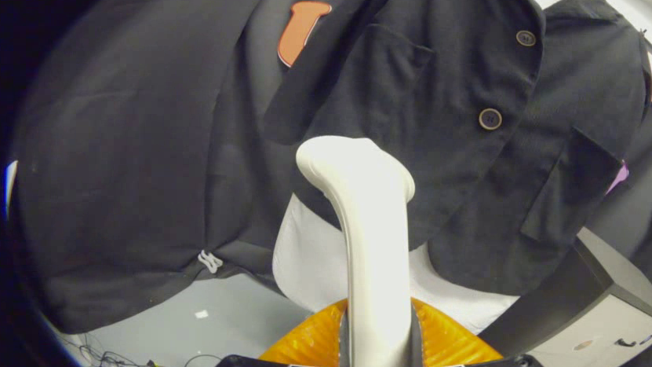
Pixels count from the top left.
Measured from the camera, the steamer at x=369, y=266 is 0.112 m away.
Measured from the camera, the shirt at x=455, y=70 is 0.177 m away.
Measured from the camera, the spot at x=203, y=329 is 0.687 m away.
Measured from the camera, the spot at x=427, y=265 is 0.219 m away.
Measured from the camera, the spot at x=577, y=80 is 0.133 m away.
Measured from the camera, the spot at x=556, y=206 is 0.165 m away.
